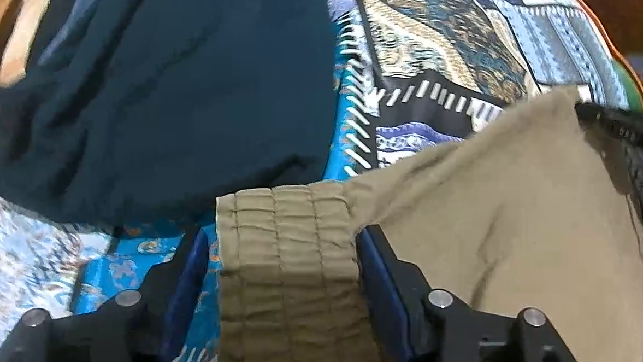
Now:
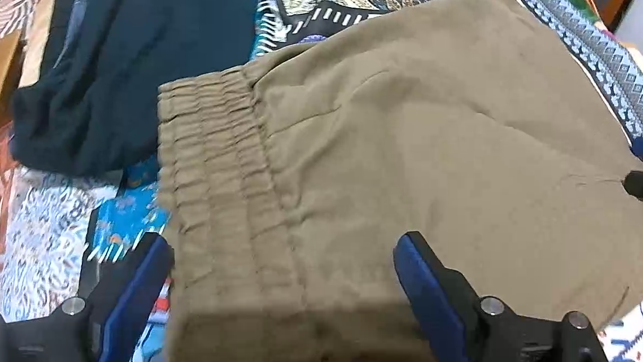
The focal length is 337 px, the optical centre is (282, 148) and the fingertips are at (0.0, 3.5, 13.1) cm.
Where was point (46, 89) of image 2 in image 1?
[33, 92]
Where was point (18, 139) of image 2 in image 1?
out of view
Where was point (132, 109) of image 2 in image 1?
[147, 145]
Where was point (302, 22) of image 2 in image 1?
[400, 91]
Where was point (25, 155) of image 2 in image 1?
out of view
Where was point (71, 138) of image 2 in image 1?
[56, 173]
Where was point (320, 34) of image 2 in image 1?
[425, 122]
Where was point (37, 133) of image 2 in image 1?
[12, 156]
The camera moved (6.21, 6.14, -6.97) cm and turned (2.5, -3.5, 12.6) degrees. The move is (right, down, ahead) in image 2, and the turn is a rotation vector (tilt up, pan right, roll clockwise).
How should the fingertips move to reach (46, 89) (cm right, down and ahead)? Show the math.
In image 1: (33, 92)
Lens distortion: too large to triangulate
Depth ≈ 25.0 cm
Right of the camera ≈ -21.7 cm
Down from the camera ≈ -5.4 cm
Offset = (right, down, depth) - fingertips = (-21.7, -5.4, 25.0) - (0.0, 3.5, 13.1) = (-21.7, -8.9, 11.9) cm
Would closing now pinch that exact spot? no
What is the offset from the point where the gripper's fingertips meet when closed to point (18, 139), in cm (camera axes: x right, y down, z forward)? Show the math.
In image 1: out of view, so can't triangulate
Depth ≈ 23.6 cm
Right of the camera ≈ -24.0 cm
Down from the camera ≈ -0.9 cm
Offset = (right, down, depth) - fingertips = (-24.0, -0.9, 23.6) - (0.0, 3.5, 13.1) = (-24.0, -4.4, 10.5) cm
Would closing now pinch that exact spot? no
